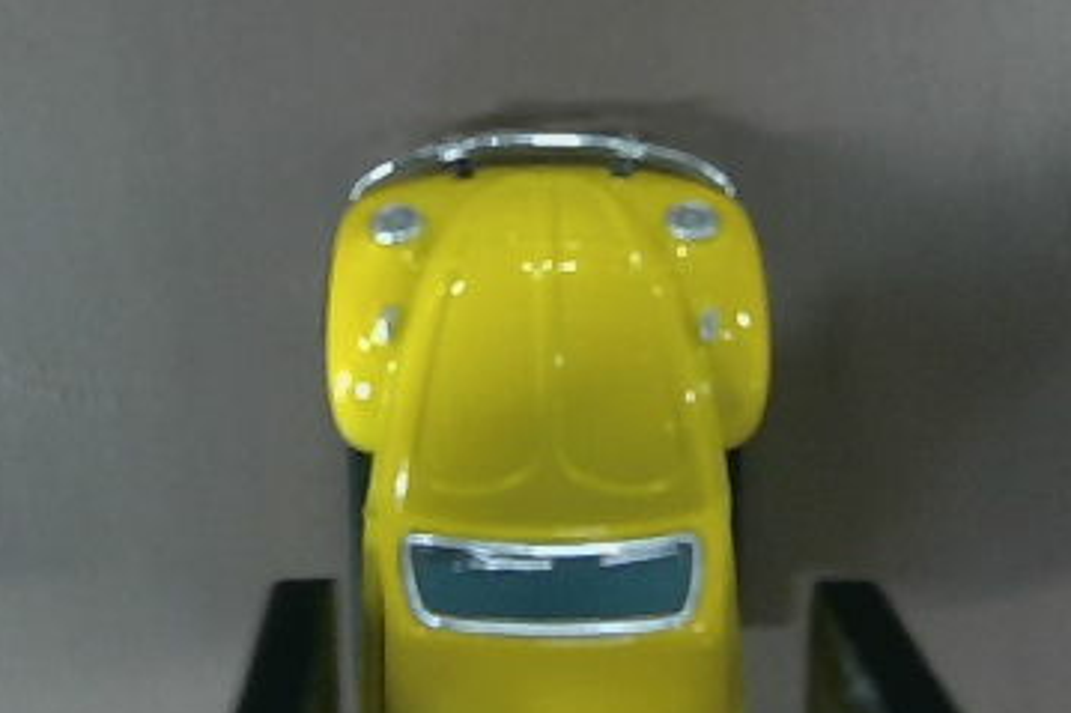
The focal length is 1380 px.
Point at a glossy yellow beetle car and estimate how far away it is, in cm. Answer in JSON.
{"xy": [553, 350], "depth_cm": 13.6}
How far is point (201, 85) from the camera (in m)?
0.165
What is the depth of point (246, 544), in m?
0.174
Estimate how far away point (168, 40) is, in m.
0.164
